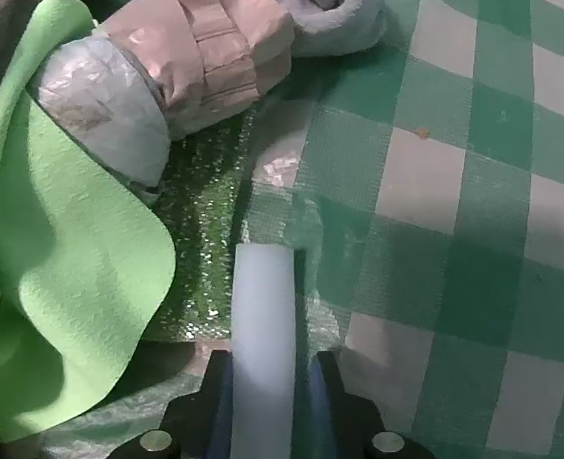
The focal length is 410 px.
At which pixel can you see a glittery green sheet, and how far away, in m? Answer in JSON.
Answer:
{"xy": [204, 229], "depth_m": 0.129}

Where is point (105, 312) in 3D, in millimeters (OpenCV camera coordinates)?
(-48, 22, 102)

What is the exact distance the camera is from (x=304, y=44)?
12.7 centimetres

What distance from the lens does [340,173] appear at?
14.0cm

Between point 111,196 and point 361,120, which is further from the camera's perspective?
point 361,120

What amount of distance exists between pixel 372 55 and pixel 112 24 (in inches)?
3.89

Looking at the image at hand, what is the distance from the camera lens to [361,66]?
0.489ft

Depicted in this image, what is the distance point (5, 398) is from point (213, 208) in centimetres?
9.7

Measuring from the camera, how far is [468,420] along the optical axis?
0.12 metres

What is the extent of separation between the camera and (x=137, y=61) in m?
0.09

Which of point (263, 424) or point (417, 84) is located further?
point (417, 84)

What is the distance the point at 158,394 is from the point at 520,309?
0.13m

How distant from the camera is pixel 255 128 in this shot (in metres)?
0.14

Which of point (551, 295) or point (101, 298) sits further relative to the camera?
point (551, 295)

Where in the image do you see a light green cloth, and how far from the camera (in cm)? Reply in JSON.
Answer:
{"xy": [50, 257], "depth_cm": 9.4}

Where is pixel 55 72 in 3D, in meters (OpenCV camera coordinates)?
(-0.056, -0.040, 0.086)

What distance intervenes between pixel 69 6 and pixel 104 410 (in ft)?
0.41

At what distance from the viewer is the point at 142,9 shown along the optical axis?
9.8 centimetres

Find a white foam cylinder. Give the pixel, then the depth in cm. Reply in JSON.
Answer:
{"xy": [263, 336], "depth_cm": 11.6}

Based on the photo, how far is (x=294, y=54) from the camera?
0.14 metres
